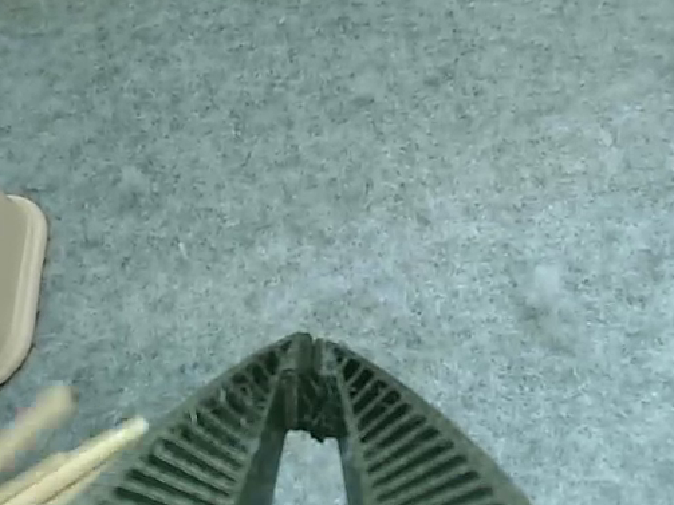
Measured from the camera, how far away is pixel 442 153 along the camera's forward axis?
21.9 cm

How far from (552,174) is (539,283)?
0.042 m

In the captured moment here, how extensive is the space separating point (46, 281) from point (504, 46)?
19.2 cm

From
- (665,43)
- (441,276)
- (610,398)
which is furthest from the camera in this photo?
(665,43)

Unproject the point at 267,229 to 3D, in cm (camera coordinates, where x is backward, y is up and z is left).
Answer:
(-21.3, 0.8, 2.5)

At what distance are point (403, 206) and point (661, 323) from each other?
90 mm

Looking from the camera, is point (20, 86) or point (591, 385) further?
point (20, 86)

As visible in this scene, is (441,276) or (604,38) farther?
(604,38)

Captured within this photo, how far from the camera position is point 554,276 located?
19.6cm

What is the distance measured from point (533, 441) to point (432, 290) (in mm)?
54

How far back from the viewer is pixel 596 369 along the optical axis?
7.18 inches

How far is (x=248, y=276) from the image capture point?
206 millimetres

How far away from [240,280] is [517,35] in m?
0.146

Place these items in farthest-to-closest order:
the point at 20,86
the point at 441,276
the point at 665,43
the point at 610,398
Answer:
the point at 20,86 > the point at 665,43 > the point at 441,276 > the point at 610,398

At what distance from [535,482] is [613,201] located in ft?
0.318

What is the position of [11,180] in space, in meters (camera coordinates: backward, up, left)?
(-0.233, 0.028, 0.123)

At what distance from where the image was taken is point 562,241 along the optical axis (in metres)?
0.201

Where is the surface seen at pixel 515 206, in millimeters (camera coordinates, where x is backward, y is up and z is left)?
(-208, 16, -62)

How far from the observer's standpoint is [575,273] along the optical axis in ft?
0.642

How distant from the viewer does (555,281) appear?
0.640 feet

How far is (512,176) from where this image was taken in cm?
21.3

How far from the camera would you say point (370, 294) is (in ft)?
0.655

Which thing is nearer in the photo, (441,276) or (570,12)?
(441,276)
